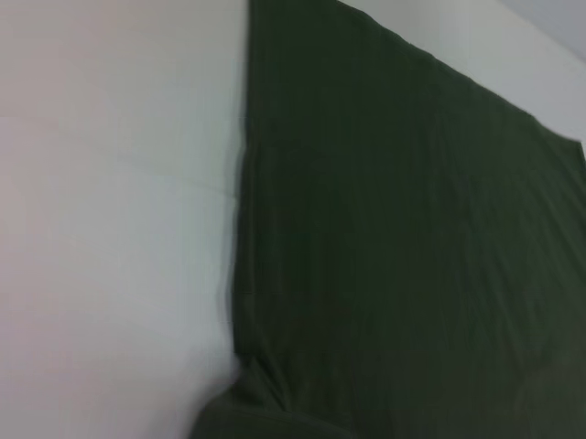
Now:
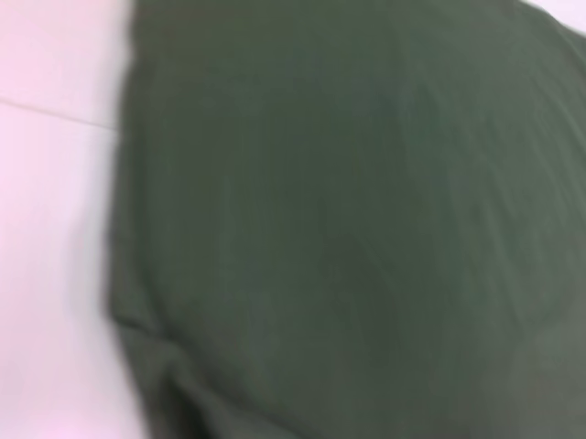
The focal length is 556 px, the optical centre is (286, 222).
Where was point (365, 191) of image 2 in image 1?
[409, 259]
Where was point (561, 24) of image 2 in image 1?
[544, 128]
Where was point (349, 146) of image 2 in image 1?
[396, 222]
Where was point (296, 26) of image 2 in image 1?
[354, 121]
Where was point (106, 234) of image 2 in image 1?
[238, 280]
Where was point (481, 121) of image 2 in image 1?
[488, 207]
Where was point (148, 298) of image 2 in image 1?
[270, 332]
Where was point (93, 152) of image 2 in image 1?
[225, 215]
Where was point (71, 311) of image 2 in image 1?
[220, 338]
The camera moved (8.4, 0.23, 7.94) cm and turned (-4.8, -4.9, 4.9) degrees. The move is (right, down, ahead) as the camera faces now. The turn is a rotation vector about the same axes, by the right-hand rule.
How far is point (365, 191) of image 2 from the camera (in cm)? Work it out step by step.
Same point in image 1: (409, 259)
Lens distortion: small
Corrected for the turn = (409, 259) rotated by (4.8, 4.9, -4.9) degrees = (461, 200)
Parallax in x = 461 - 365 = 96 px
Pixels from centre = 461 - 286 = 175 px
Depth = (focal length * move right - pixels from centre * move ahead) / parallax = (556 * 8.4 - 175 * 7.94) / 96 = (4670.4 - 1389.5) / 96 = 3280.9 / 96 = 34.2 cm
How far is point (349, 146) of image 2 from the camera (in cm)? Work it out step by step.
Same point in image 1: (396, 222)
Lens distortion: small
Corrected for the turn = (396, 222) rotated by (4.8, 4.9, -4.9) degrees = (445, 163)
Parallax in x = 445 - 349 = 96 px
Pixels from centre = 445 - 286 = 159 px
Depth = (focal length * move right - pixels from centre * move ahead) / parallax = (556 * 8.4 - 159 * 7.94) / 96 = (4670.4 - 1262.46) / 96 = 3407.94 / 96 = 35.5 cm
